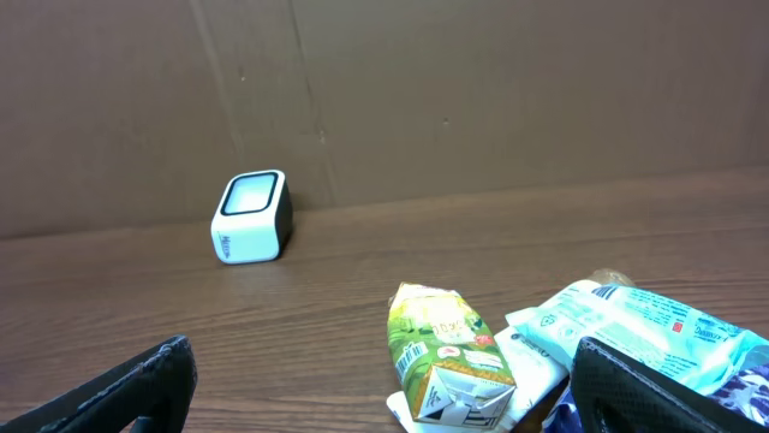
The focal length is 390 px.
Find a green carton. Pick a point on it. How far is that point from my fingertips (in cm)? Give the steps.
Where the fingertips would meet: pixel (380, 358), depth ≈ 9.5 cm
Green carton: pixel (447, 354), depth ≈ 24.1 cm
Forward = object depth − fingertip depth = 24.1 − 9.5 = 14.6 cm
Right of the fingertips ≈ 4.1 cm
Down from the fingertips ≈ 5.1 cm
Total distance = √(forward² + right² + down²) = √(14.6² + 4.1² + 5.1²) = 16.0 cm
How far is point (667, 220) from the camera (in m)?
0.464
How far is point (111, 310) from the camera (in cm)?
47.5
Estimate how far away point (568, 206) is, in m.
0.536
